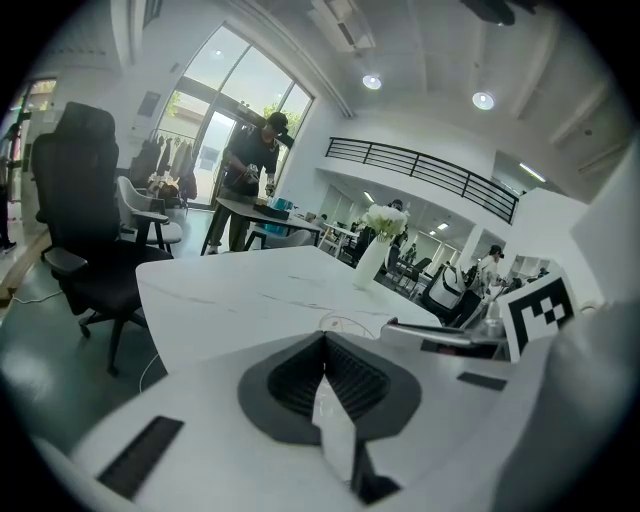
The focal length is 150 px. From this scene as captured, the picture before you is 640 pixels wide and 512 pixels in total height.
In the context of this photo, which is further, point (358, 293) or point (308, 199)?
point (308, 199)

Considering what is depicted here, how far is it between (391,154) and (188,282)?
16.150ft

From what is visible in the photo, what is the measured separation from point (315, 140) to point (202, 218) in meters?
3.92

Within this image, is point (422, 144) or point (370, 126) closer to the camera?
point (422, 144)

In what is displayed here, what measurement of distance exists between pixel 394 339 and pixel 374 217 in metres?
0.36

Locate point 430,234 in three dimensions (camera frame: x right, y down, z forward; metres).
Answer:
(4.387, -0.868, 5.124)

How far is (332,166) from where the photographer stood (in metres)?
4.43

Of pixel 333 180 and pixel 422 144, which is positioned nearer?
pixel 422 144

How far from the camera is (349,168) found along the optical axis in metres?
4.15

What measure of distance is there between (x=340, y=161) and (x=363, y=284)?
491.9cm

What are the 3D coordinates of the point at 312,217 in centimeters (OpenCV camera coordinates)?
(-23.6, -144.1, 545.0)

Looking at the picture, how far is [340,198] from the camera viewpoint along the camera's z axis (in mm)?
6276

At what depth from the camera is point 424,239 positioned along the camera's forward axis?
521.2 centimetres

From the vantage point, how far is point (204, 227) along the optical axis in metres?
2.36

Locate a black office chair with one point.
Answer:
(91,231)

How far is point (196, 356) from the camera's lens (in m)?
0.13

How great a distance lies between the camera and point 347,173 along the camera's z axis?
164.98 inches

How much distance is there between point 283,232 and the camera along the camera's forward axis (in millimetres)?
3473
